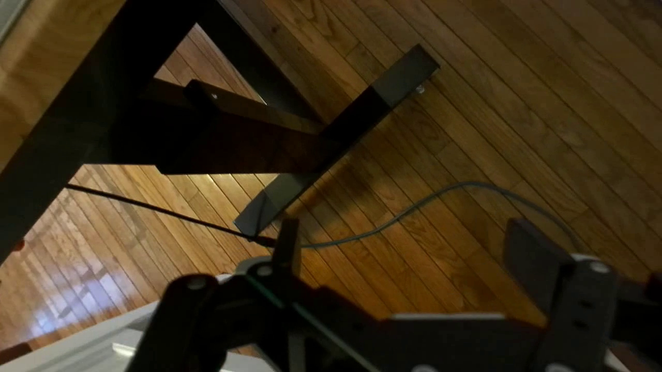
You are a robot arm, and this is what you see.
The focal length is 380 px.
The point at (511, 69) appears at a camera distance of 97.9 cm.
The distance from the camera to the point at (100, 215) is 132.5 cm.
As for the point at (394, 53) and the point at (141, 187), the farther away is the point at (141, 187).
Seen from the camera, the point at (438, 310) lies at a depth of 104.6 cm.
